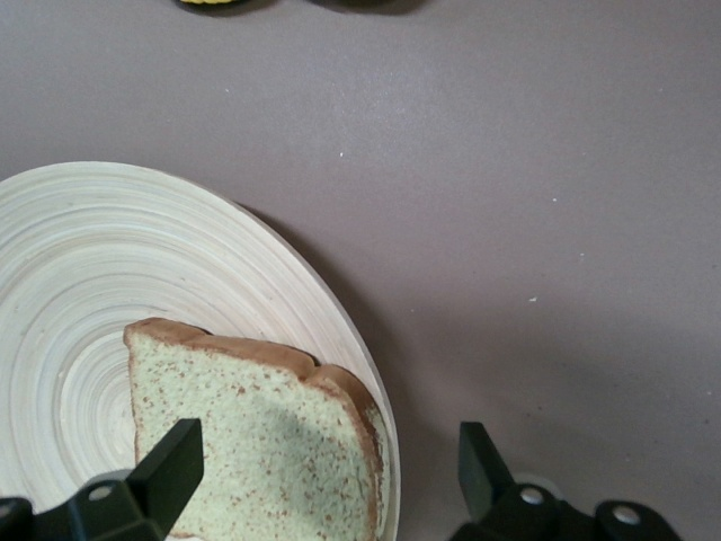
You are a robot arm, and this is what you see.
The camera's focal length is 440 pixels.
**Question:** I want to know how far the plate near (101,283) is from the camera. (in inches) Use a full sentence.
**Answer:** From the viewpoint of this photo, the plate near (101,283) is 9.3in away.

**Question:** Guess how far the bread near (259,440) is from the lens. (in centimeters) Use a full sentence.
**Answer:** In camera coordinates, the bread near (259,440) has a depth of 19.4cm.

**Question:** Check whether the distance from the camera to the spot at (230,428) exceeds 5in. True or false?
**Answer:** true

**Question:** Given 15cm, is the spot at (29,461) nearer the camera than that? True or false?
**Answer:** false

